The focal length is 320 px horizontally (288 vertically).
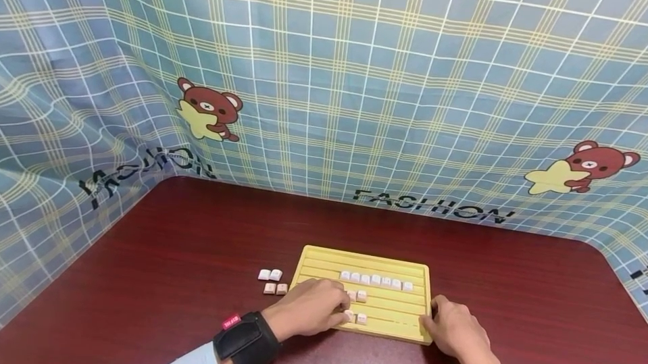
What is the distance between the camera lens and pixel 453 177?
1.822ft

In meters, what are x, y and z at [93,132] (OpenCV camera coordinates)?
(-0.359, -0.087, 0.523)

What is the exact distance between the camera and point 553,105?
0.404 metres

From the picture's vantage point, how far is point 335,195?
696 mm

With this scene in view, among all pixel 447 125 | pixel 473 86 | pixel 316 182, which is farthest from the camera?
pixel 316 182

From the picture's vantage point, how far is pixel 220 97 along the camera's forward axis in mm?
498

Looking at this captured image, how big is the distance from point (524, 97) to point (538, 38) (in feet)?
0.274

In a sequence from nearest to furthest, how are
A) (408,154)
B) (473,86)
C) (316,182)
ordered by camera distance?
(473,86)
(408,154)
(316,182)

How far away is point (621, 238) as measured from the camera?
622 millimetres

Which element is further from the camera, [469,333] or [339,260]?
[339,260]

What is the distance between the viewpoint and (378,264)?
587mm

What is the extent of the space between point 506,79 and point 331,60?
234mm

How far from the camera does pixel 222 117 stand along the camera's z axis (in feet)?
1.746

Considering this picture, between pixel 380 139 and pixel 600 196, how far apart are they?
444 mm

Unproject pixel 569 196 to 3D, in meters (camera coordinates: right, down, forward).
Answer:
(0.460, 0.031, 0.562)

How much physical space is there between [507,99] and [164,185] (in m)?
0.726

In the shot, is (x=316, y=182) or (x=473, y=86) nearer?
(x=473, y=86)

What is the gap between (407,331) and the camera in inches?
19.83

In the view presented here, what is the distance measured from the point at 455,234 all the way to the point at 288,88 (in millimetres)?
514

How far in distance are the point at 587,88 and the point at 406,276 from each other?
1.385 feet

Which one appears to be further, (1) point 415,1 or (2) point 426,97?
(2) point 426,97

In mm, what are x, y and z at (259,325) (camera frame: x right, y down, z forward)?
(-74, 186, 391)

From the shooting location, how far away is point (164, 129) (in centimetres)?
63.6
